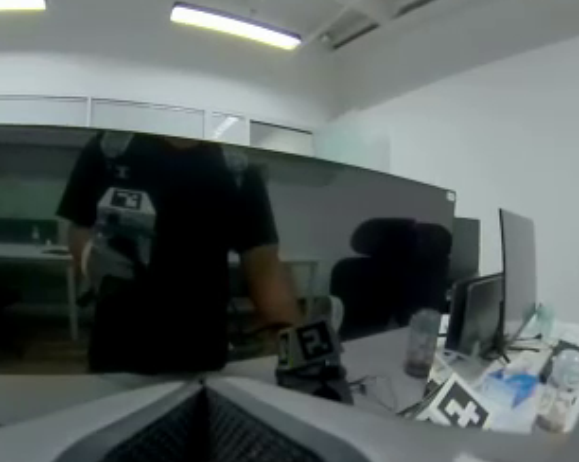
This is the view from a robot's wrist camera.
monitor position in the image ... 19,256
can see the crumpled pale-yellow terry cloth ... no
